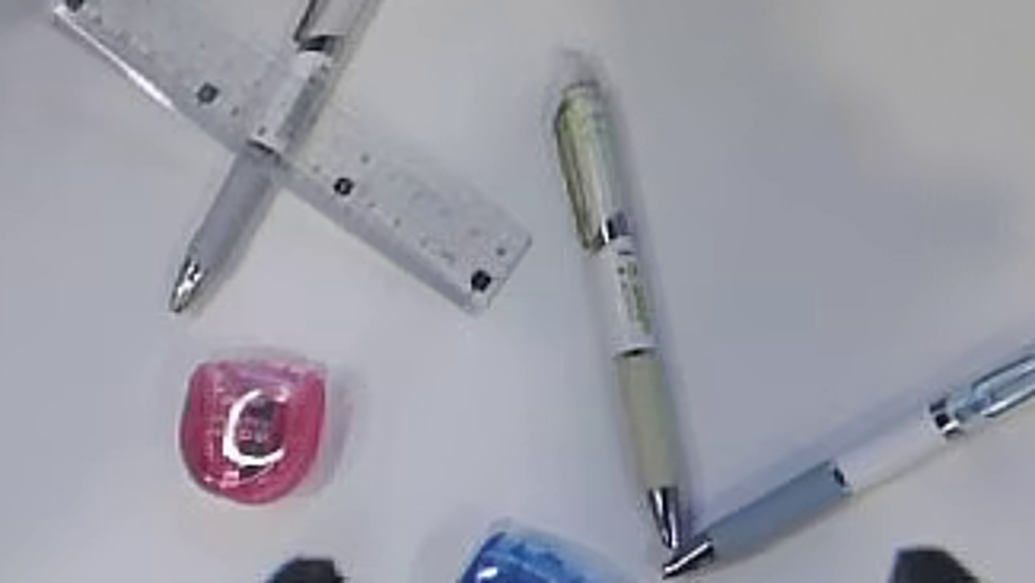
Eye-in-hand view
Input: How wide is the pink sharpener from the gripper's point of view, in centimeters? Leave out the unit.
Output: 3.9
Input: Distance of the ruler from the lens, in centimeters? Leave out the unit.
Output: 46.5
Input: i need the depth for the pink sharpener
(in centimeters) Leave out the unit.
Output: 43.7
